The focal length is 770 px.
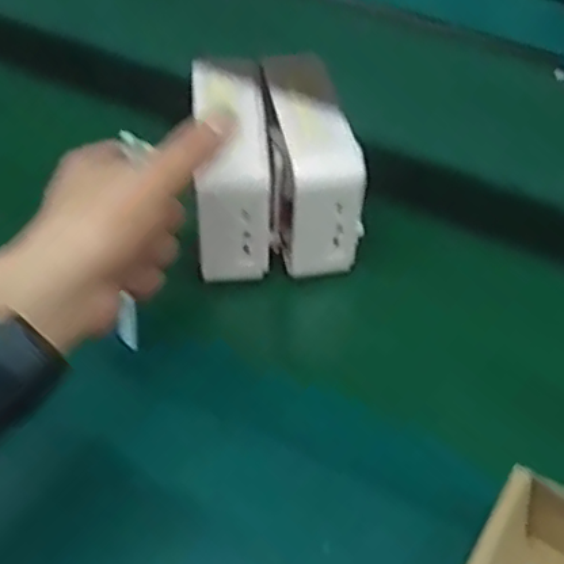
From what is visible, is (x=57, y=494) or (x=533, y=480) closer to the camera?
(x=533, y=480)

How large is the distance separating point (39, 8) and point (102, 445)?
0.804m

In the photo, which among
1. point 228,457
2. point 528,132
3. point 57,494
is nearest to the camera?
point 57,494

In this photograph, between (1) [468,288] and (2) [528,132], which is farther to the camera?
(2) [528,132]

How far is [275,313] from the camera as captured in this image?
1.695 ft

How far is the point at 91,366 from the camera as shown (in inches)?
17.65

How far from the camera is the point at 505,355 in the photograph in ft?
1.694

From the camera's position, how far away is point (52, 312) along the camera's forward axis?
0.337m

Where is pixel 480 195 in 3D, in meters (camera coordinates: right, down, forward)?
(0.139, -0.060, 0.536)

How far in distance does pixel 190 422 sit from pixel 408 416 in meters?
0.146

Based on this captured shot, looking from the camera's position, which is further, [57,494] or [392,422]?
[392,422]

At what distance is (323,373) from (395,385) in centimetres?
4.9

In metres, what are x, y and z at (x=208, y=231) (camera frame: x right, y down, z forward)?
(-0.044, -0.030, 0.465)

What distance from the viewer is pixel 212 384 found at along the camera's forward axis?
1.599ft

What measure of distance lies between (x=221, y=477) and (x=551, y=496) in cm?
21.4

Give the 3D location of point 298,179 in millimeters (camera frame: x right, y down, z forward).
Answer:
(10, -59, 446)

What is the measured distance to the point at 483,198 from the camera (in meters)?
0.536

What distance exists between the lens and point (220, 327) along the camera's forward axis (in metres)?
0.500

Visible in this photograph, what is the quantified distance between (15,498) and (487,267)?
331 millimetres

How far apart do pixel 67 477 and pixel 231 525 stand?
0.344ft

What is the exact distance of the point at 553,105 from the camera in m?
0.665

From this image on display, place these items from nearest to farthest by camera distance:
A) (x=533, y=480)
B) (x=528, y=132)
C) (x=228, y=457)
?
(x=533, y=480), (x=228, y=457), (x=528, y=132)

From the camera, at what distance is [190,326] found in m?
0.489
